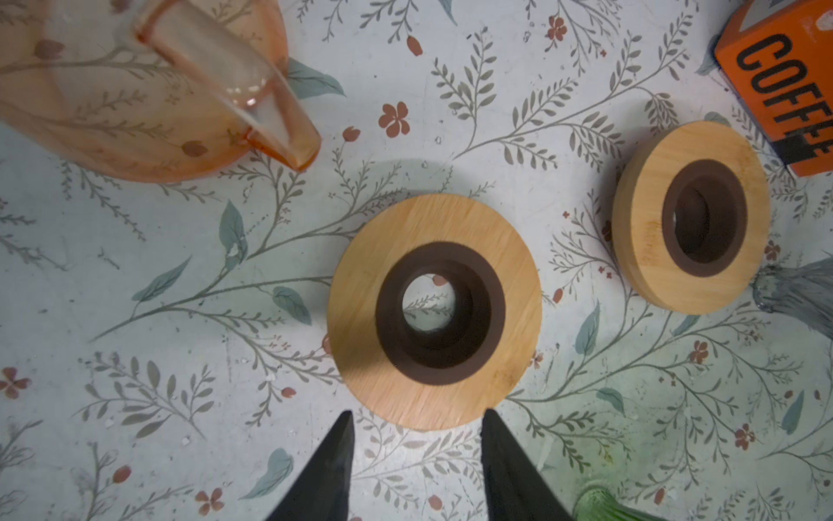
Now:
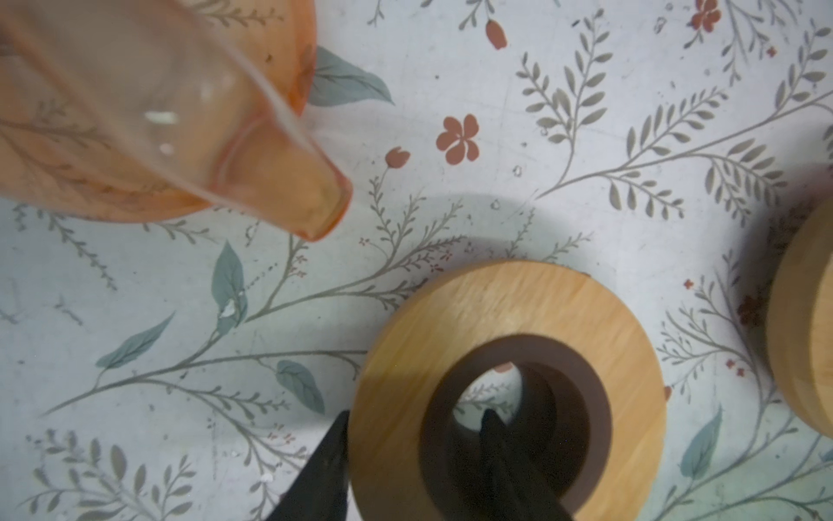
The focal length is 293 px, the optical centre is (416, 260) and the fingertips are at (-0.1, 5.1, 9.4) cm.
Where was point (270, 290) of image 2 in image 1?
[264, 235]
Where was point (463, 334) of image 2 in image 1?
[397, 245]
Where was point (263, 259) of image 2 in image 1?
[257, 212]
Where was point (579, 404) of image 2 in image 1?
[482, 287]
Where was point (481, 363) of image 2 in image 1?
[413, 263]
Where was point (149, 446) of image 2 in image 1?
[177, 360]
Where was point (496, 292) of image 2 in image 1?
[416, 215]
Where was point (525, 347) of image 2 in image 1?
[440, 251]
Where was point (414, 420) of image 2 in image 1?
[371, 305]
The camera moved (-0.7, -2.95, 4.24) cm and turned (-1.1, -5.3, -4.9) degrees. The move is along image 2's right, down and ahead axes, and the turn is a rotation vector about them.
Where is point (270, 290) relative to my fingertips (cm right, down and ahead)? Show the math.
Match in image 1: (264, 235)
Lens distortion: small
Without the rotation = (264, 235) rotated by (1.1, 5.3, 4.9) degrees = (299, 219)
Disparity in y = 219 - 290 = -71 px
Pixels from centre = 219 - 260 = -41 px
Depth = (focal length × move down - pixels from centre × move ahead) / disparity = (293 × (-2.95) - (-41) × 4.24) / (-71) = (-864.35 - (-173.84)) / (-71) = -690.51 / (-71) = 9.7 cm
Right of the camera = (x - centre x) × depth / focal length = (270 - 416) × 9.7 / 293 = -4.8 cm
Down from the camera = (y - centre y) × depth / focal length = (290 - 260) × 9.7 / 293 = 1.0 cm
From the fingertips = (right, down, depth) - fingertips = (-4.8, 1.0, 9.7) - (-0.1, 5.1, 9.4) = (-4.7, -4.1, 0.3) cm
Would closing now pinch that exact spot? no
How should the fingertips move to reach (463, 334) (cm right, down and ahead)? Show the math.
Match in image 1: (397, 245)
Lens distortion: small
Without the rotation = (397, 245) rotated by (1.1, 5.3, 4.9) degrees = (426, 239)
Disparity in y = 239 - 334 = -95 px
Pixels from centre = 239 - 260 = -21 px
Depth = (focal length × move down - pixels from centre × move ahead) / disparity = (293 × (-2.95) - (-21) × 4.24) / (-95) = (-864.35 - (-89.04)) / (-95) = -775.31 / (-95) = 8.2 cm
Right of the camera ≈ 1.3 cm
Down from the camera ≈ 1.9 cm
From the fingertips = (right, down, depth) - fingertips = (1.3, 1.9, 8.2) - (-0.1, 5.1, 9.4) = (1.4, -3.2, -1.2) cm
Would closing now pinch that exact spot? no
